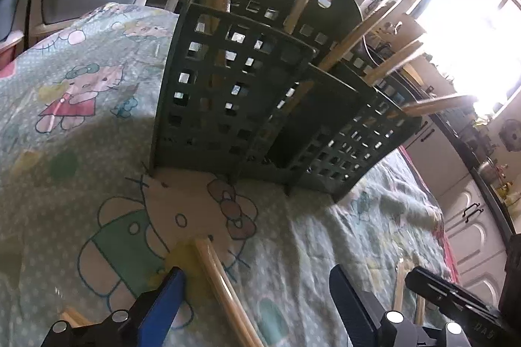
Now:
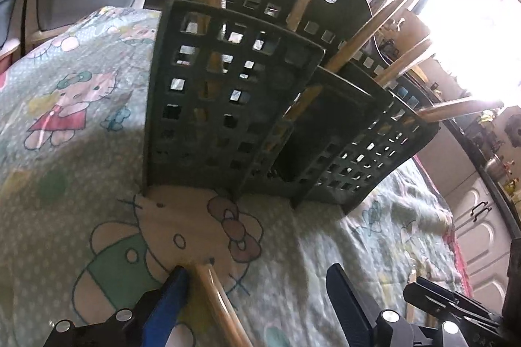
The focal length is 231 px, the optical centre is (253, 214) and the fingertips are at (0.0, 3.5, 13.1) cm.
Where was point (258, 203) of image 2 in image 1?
[254, 188]
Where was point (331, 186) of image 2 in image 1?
[321, 174]
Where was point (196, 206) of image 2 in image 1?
[197, 187]
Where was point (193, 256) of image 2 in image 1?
[192, 234]
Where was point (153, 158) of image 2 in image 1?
[161, 143]
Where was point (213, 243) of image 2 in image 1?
[212, 222]
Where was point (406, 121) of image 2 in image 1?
[390, 115]
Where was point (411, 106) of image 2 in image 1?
[396, 102]
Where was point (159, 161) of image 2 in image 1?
[165, 146]
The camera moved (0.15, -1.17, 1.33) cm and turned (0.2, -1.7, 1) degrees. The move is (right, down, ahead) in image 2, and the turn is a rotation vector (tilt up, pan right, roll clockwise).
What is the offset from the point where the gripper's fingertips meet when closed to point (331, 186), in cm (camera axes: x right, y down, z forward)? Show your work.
In image 1: (321, 174)
Lens distortion: small
Without the rotation = (321, 174) rotated by (-0.2, 1.7, -1) degrees = (328, 173)
Parallax in y = 173 - 186 = -13 px
Pixels from centre = 173 - 214 = -41 px
Depth = (focal length * move down - pixels from centre * move ahead) / parallax = (231 * (-1.17) - (-41) * 1.33) / (-13) = (-270.27 - (-54.53)) / (-13) = -215.74 / (-13) = 16.6 cm
Right of the camera ≈ 5.9 cm
Down from the camera ≈ -2.2 cm
From the fingertips = (right, down, depth) - fingertips = (5.9, -2.2, 16.6) - (0.0, 3.5, 13.1) = (5.9, -5.7, 3.5) cm
Between the fingers? no
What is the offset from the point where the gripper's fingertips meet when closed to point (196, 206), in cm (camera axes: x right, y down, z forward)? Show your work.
In image 1: (197, 187)
Lens distortion: small
Without the rotation = (197, 187) rotated by (-0.2, 1.7, -1) degrees = (204, 189)
Parallax in y = 189 - 206 = -17 px
Pixels from centre = 189 - 214 = -25 px
Depth = (focal length * move down - pixels from centre * move ahead) / parallax = (231 * (-1.17) - (-25) * 1.33) / (-17) = (-270.27 - (-33.25)) / (-17) = -237.02 / (-17) = 13.9 cm
Right of the camera = (x - centre x) * depth / focal length = (196 - 253) * 13.9 / 231 = -3.4 cm
Down from the camera = (y - centre y) * depth / focal length = (206 - 214) * 13.9 / 231 = -0.5 cm
From the fingertips = (right, down, depth) - fingertips = (-3.4, -0.5, 13.9) - (0.0, 3.5, 13.1) = (-3.4, -4.0, 0.8) cm
Between the fingers? no
